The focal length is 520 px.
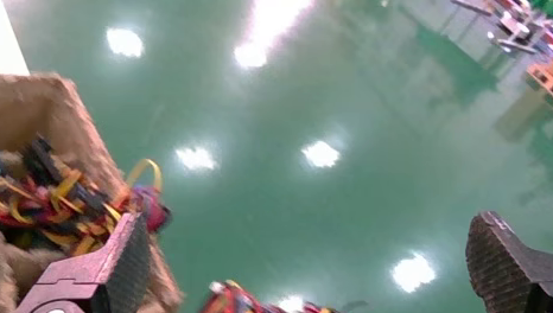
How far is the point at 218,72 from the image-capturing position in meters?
2.730

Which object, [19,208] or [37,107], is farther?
[37,107]

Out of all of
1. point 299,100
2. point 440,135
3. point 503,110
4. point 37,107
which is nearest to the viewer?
point 37,107

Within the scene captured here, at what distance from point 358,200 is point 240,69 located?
3.187 feet

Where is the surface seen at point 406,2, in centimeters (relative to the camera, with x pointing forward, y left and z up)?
(536.4, -130.5, 153.7)

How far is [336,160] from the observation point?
2676 mm

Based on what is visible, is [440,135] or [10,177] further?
[440,135]

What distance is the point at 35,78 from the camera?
17.99 inches

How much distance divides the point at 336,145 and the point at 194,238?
1183 mm

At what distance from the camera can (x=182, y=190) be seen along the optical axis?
1985 mm

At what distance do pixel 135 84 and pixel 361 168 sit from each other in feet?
3.983

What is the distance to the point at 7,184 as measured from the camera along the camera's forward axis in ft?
1.193

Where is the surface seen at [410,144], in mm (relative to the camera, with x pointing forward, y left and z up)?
(3224, -823, 72)

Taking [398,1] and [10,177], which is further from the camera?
[398,1]

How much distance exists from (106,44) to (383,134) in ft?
5.402

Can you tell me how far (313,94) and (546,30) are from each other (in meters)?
3.523

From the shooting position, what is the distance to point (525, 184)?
3561 mm

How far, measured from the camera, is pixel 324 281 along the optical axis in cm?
201.1

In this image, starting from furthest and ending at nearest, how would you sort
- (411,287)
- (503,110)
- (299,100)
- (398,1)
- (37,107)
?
(398,1) > (503,110) > (299,100) > (411,287) > (37,107)

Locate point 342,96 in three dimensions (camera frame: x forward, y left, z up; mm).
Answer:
(3226, -402, 362)

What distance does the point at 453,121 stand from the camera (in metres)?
3.789

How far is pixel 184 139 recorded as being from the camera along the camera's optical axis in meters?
2.211

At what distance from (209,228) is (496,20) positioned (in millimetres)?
5179
